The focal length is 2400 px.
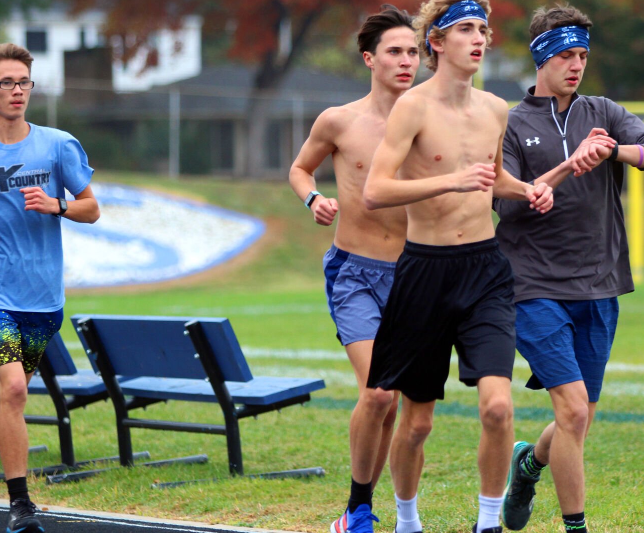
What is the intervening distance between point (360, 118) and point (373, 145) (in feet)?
0.70

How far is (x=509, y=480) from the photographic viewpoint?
11.0 meters

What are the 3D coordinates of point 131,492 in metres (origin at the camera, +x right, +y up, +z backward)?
(-1.05, -1.25, -13.29)

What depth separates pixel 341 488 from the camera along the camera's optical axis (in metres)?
13.3

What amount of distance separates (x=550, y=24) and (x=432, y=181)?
1845 mm

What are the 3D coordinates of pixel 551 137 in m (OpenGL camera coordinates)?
(1.00, 0.56, -10.48)

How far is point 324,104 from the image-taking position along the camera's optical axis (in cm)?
7486

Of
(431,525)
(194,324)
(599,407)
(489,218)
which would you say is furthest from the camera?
(599,407)

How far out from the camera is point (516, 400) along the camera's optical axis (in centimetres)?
1981

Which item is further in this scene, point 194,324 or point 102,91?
point 102,91

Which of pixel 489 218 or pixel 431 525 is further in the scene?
pixel 431 525

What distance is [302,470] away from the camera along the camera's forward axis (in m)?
14.2

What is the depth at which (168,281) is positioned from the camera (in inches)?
2008

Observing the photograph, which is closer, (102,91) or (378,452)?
(378,452)

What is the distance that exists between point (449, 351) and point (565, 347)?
61cm

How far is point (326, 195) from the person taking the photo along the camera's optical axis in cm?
6253

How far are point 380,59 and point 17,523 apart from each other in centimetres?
269

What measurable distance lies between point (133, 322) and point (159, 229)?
42.1 meters

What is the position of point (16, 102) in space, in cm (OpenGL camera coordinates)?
(-150, 80, -1175)

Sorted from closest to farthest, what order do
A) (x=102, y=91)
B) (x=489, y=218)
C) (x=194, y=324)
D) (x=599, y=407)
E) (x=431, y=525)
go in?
(x=489, y=218) < (x=431, y=525) < (x=194, y=324) < (x=599, y=407) < (x=102, y=91)

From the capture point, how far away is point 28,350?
38.7 ft

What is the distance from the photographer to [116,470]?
14.4m

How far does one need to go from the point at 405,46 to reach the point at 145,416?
825cm
